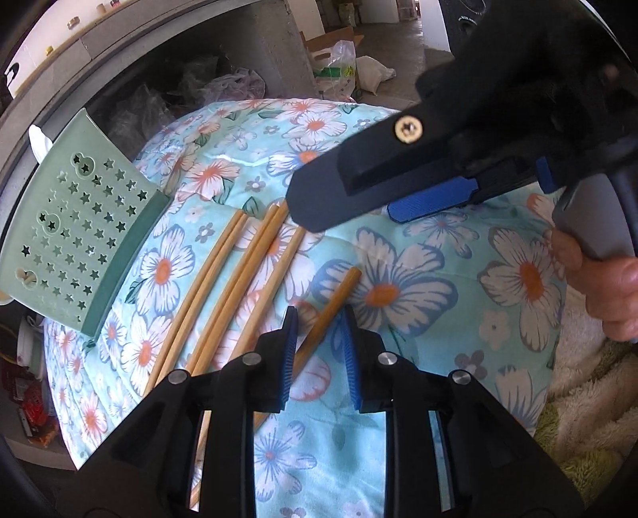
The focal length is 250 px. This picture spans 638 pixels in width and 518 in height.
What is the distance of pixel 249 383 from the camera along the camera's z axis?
6.9 cm

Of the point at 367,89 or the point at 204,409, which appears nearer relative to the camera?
the point at 204,409

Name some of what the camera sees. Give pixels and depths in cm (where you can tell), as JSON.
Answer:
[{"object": "pale green utensil holder", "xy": [80, 238]}, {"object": "floral cloth", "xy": [432, 335], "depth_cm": 10.0}, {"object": "fluffy blanket", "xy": [577, 398]}]

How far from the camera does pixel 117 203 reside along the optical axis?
16.4 centimetres

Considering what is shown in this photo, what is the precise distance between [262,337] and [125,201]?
0.196 metres

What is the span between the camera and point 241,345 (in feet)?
0.390

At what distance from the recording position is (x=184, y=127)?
0.321 meters

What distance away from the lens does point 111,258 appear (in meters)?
0.172

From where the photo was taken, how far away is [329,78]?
69.4 centimetres

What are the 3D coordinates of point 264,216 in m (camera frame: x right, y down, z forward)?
(-0.039, -0.026, 0.166)

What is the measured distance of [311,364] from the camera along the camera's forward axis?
0.349 feet

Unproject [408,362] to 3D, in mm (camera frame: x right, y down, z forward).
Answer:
(30, 38, 75)

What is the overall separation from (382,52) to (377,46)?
357mm

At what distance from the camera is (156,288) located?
0.153 meters

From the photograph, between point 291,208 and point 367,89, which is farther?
point 367,89

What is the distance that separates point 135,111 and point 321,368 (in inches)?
26.14

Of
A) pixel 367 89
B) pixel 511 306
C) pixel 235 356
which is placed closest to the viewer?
pixel 511 306

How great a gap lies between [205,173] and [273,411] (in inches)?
8.58
